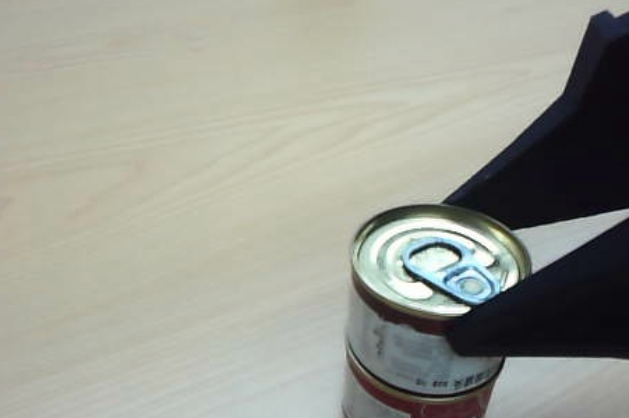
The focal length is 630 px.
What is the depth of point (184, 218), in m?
0.329
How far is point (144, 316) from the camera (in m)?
0.276
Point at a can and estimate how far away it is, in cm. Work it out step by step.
Pixel: (427, 261)
Endpoints: (401, 387), (456, 208)
Span in the image = √((456 − 401)² + (387 − 208)²) = 187 px
Actual span ≈ 6.0 cm
Distance from the camera = focal length × actual span / span in the image = 630 × 6.0 / 187 = 20.2 cm
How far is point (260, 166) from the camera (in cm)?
36.9
